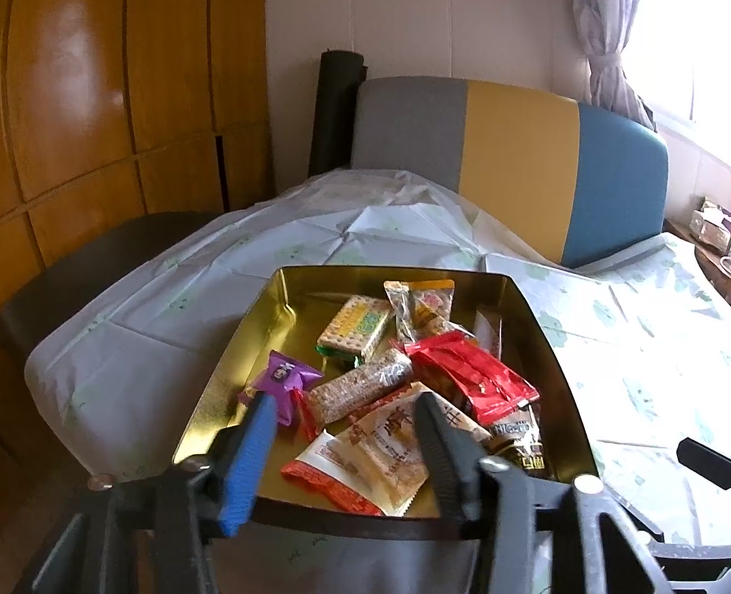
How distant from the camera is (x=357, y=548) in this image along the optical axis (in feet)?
0.579

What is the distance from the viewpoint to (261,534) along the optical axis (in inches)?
7.07

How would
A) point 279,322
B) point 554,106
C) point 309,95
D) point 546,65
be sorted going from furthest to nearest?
point 309,95 → point 546,65 → point 554,106 → point 279,322

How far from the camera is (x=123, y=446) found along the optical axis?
224mm

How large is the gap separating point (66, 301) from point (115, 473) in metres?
0.457

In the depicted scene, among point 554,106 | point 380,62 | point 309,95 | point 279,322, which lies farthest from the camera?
point 309,95

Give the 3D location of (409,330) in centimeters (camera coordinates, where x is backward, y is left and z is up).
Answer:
(-33.2, -4.3, -3.3)

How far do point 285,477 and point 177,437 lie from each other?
10.8 centimetres

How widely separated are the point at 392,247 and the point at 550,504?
500 millimetres

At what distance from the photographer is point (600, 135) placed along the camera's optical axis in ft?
2.600

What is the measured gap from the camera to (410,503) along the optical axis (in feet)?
0.649

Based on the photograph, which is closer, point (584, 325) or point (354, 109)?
point (584, 325)

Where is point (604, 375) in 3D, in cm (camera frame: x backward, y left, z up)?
(-31.5, -28.1, -8.8)

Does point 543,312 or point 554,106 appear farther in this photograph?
point 554,106

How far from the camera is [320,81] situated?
1.125 meters

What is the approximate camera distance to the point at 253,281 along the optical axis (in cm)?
46.1

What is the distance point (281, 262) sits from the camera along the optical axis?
51.0 centimetres

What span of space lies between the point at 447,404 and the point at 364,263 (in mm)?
312

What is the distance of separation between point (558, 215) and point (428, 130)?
1.622 feet

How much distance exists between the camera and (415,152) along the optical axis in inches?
40.48

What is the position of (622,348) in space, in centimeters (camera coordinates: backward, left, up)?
(-35.5, -34.9, -6.4)

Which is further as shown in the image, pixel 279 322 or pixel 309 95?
pixel 309 95

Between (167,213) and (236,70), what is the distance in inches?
29.37
